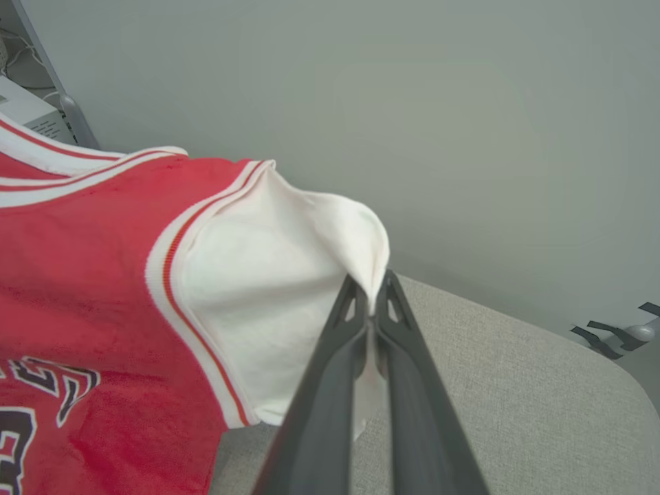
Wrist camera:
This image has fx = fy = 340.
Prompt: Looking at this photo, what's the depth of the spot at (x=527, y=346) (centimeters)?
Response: 33.8 centimeters.

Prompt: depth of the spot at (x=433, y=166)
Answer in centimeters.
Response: 46.2 centimeters.

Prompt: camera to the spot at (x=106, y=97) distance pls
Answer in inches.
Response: 26.5 inches.

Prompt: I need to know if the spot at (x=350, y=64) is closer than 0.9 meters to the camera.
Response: Yes.

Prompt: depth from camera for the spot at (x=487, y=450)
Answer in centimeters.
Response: 26.1 centimeters.

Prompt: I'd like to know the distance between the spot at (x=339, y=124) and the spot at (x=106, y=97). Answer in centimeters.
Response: 49.9 centimeters.

